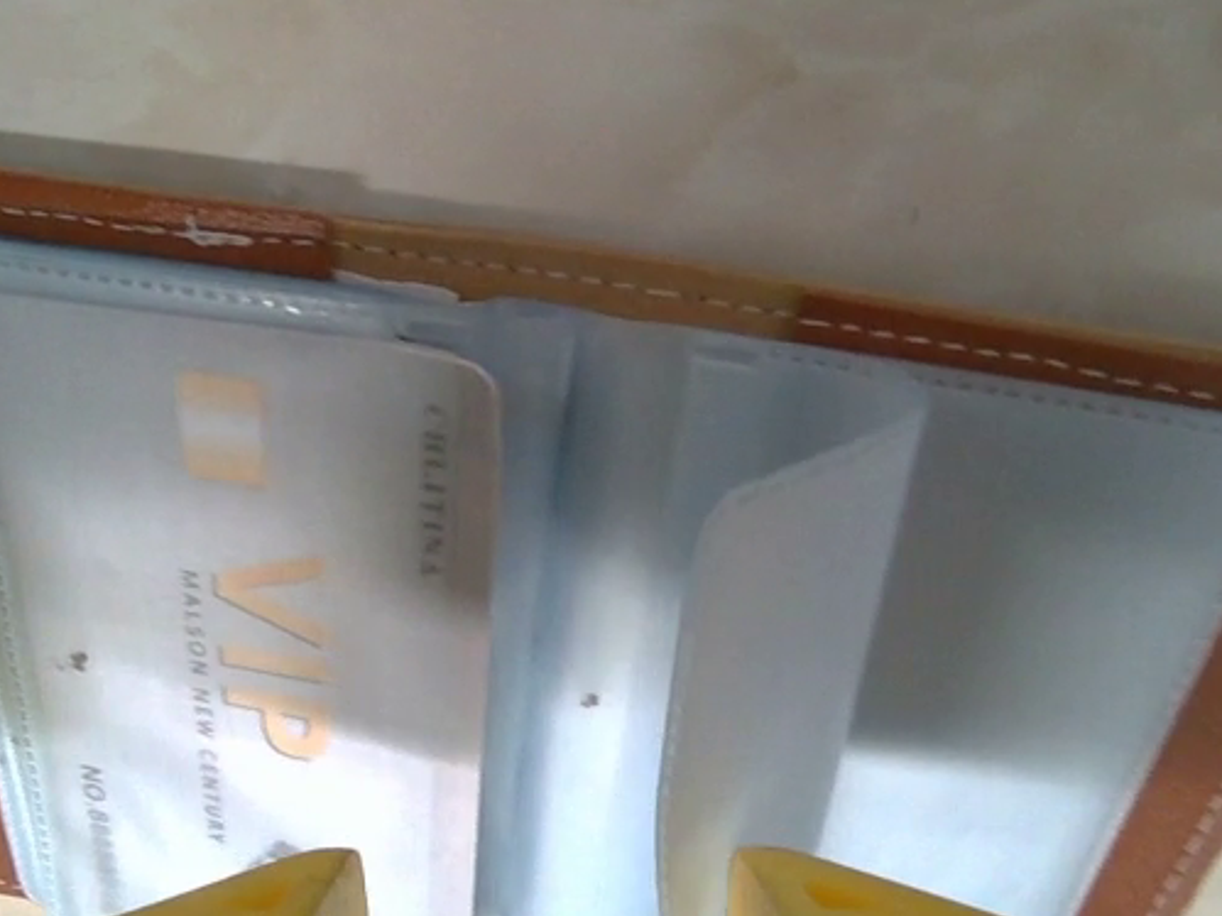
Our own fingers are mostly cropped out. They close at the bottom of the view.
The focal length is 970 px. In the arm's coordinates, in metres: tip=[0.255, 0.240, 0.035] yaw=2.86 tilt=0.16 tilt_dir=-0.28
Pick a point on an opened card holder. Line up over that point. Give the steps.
Opened card holder: pixel (860, 544)
Going straight down, the gripper lands at: (575, 755)
Error right in the image ≈ 0.029 m
Error up in the image ≈ 0.028 m
Image right, in the arm's axes = (cos(yaw), sin(yaw)) = (cos(2.86), sin(2.86)) = (-0.961, 0.278)
Image up, in the arm's axes = (-sin(yaw), cos(yaw)) = (-0.278, -0.961)
Move = error right × image right + error up × image up = 0.029 × (-0.961, 0.278) + 0.028 × (-0.278, -0.961) = (-0.036, -0.019) m
New position = tip + move = (0.255, 0.240) + (-0.036, -0.019) = (0.219, 0.221) m
Distance to move = √((-0.036)² + (-0.019)²) = 0.041 m
Lined up to begin with (within 0.02 m)? 0.041 ≥ 0.02, so no
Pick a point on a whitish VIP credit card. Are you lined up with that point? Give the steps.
Whitish VIP credit card: pixel (248, 591)
Going straight down, the gripper lands at: (575, 755)
Error right in the image ≈ -0.035 m
Error up in the image ≈ 0.022 m
Image right, in the arm's axes = (cos(yaw), sin(yaw)) = (cos(2.86), sin(2.86)) = (-0.961, 0.278)
Image up, in the arm's axes = (-sin(yaw), cos(yaw)) = (-0.278, -0.961)
Move = error right × image right + error up × image up = -0.035 × (-0.961, 0.278) + 0.022 × (-0.278, -0.961) = (0.028, -0.031) m
New position = tip + move = (0.255, 0.240) + (0.028, -0.031) = (0.283, 0.209) m
Distance to move = √(0.028² + (-0.031)²) = 0.042 m
Lined up (within 0.02 m)? 0.042 ≥ 0.02, so no
